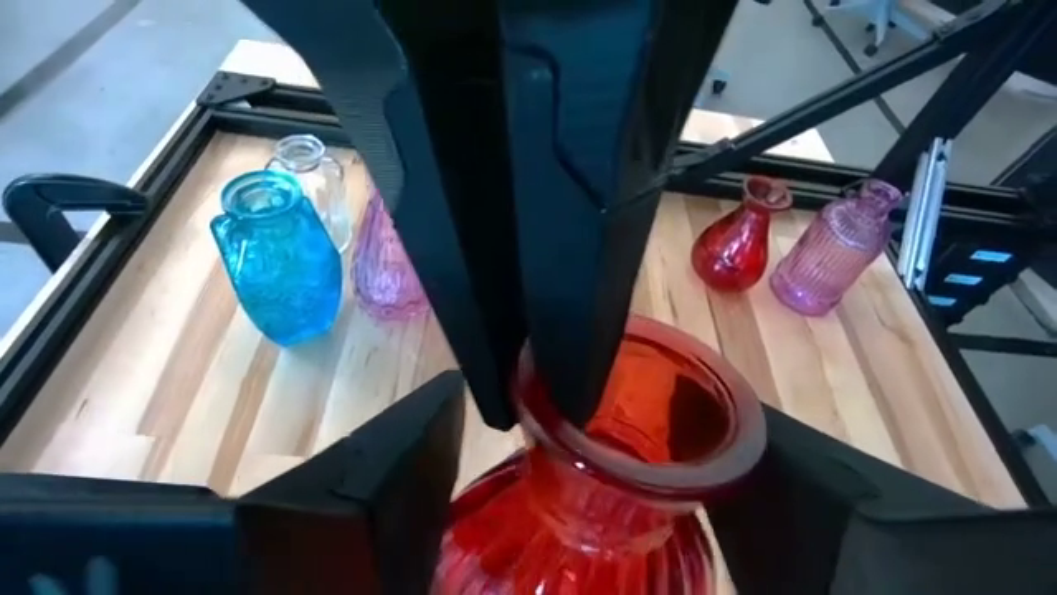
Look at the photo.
(1) Suppose a toss meant for the blue vase at (281, 257) hit the slim pink vase at (838, 247) instead. Did it go wide to the right or left of the target, as seen by the camera?
Solution: right
(2) Does the blue vase at (281, 257) sit sideways between the slim pink vase at (838, 247) and the image's right edge?
Solution: no
